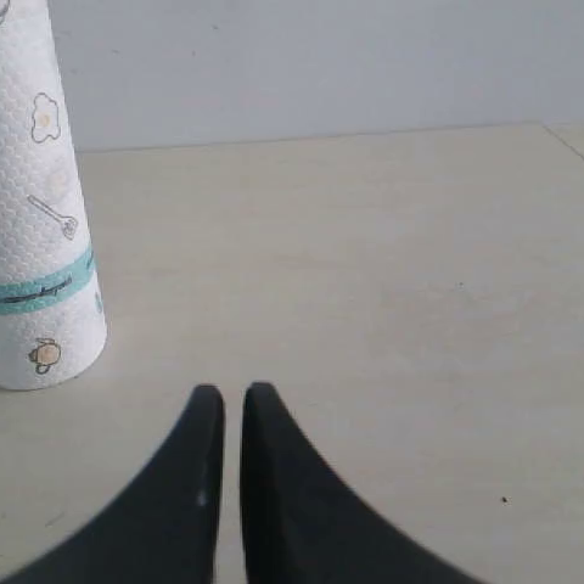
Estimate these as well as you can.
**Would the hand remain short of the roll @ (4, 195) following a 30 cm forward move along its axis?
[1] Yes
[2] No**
2

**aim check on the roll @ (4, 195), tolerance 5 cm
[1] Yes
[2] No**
2

